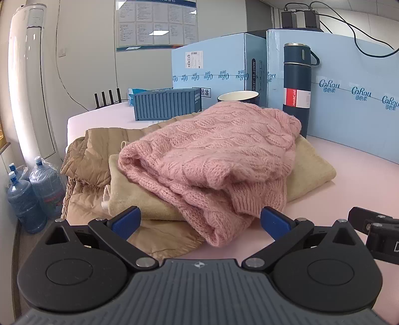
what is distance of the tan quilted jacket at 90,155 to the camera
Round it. That's 22 centimeters.
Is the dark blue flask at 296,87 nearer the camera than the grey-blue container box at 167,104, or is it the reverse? The dark blue flask, by the look of it.
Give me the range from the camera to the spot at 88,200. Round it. I'd say 18 centimeters.
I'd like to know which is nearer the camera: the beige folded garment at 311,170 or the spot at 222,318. Going with the spot at 222,318.
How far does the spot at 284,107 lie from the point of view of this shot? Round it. I'd say 38 centimeters.
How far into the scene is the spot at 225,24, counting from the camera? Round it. Approximately 242 centimeters.
